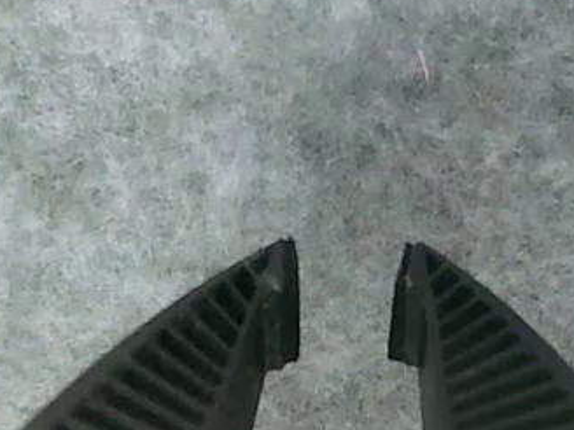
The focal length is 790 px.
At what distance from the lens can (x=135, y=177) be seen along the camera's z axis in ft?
0.481

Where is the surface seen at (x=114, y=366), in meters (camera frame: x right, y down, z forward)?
(-0.021, 0.018, 0.101)

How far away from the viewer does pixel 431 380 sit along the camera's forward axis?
4.04 inches

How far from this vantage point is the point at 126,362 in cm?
10.2

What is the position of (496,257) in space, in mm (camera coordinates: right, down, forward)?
(38, 8, 143)

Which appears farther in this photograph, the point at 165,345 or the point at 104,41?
the point at 104,41

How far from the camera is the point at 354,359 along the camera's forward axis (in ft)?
0.486

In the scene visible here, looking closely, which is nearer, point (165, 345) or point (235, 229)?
point (165, 345)

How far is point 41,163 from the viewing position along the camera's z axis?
0.148 metres

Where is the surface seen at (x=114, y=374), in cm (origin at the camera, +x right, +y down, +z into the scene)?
(-2.1, 1.9, 10.0)

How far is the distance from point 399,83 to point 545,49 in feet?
0.088

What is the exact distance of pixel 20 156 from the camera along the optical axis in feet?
0.486

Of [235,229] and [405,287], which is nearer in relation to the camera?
[405,287]

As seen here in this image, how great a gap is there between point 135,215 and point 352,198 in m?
0.040

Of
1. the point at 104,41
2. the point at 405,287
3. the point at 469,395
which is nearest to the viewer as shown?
the point at 469,395

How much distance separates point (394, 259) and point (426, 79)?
3.4 centimetres

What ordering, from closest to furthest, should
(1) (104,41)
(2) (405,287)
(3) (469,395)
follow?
1. (3) (469,395)
2. (2) (405,287)
3. (1) (104,41)

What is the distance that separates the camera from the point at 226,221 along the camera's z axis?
0.146m

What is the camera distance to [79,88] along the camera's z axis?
0.146 metres

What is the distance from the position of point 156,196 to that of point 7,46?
0.124 feet

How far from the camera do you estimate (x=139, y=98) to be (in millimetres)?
145

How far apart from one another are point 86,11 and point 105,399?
0.076 metres
